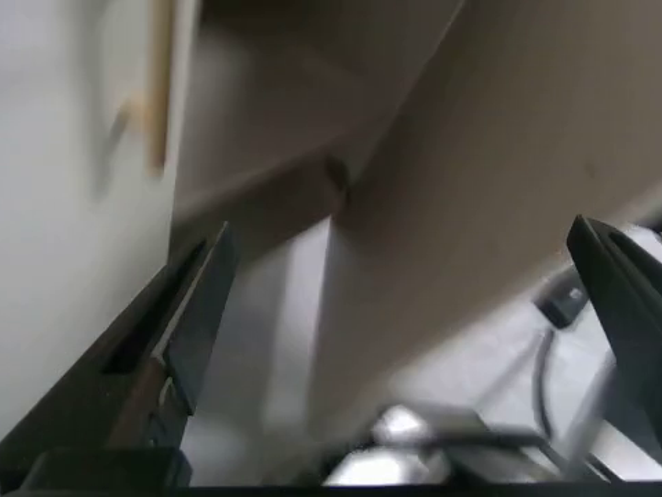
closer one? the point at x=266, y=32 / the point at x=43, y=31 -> The point at x=43, y=31.
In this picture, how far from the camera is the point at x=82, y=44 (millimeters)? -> 183 millimeters.
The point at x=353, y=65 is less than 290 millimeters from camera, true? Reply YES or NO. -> NO.
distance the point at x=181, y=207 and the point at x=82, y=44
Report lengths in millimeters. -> 259 millimeters.
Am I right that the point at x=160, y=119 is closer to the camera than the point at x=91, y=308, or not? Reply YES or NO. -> YES.
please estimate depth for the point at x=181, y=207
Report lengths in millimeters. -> 435 millimeters.
